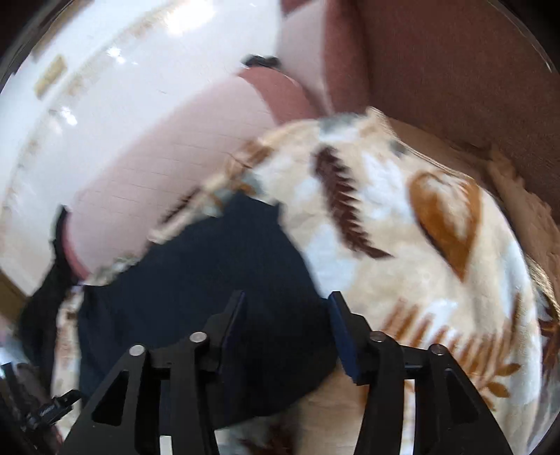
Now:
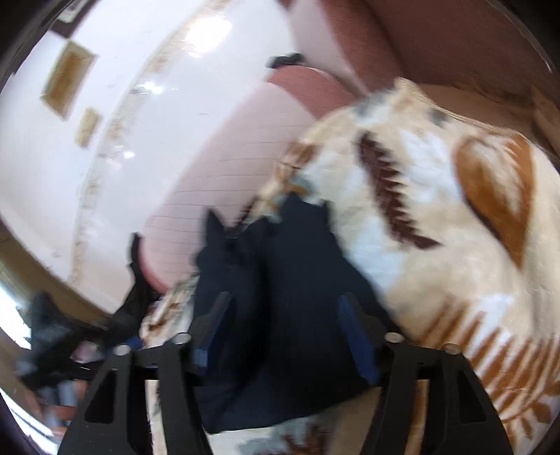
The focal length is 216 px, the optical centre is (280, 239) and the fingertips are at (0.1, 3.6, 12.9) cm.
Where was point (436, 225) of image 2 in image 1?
[387, 239]
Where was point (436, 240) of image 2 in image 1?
[387, 252]
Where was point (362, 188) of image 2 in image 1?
[315, 197]
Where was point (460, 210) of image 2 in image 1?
[411, 230]
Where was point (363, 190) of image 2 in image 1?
[316, 199]
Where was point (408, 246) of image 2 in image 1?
[361, 255]
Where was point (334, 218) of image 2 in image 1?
[285, 220]
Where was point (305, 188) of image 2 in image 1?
[254, 187]
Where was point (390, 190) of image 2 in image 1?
[344, 204]
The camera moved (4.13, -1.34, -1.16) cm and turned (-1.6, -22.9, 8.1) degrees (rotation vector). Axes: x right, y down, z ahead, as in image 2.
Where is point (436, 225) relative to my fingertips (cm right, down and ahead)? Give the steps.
In image 1: (387, 239)
Lens distortion: too large to triangulate
Depth by eye: about 15.8 cm
Right of the camera: about 14.1 cm
Down from the camera: about -1.3 cm
From the fingertips = (right, down, depth) - fingertips = (14.1, -1.3, 15.8) - (0.1, 3.6, 12.9) = (14.0, -4.9, 2.9) cm
Is that point where the fingertips would close? no
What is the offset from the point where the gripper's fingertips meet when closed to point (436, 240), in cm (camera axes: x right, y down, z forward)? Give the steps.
In image 1: (387, 252)
Lens distortion: too large to triangulate
Depth by eye: about 15.2 cm
Right of the camera: about 13.5 cm
Down from the camera: about 0.1 cm
From the fingertips = (right, down, depth) - fingertips = (13.5, 0.1, 15.2) - (0.1, 3.6, 12.9) = (13.4, -3.5, 2.3) cm
Is that point where the fingertips would close? no
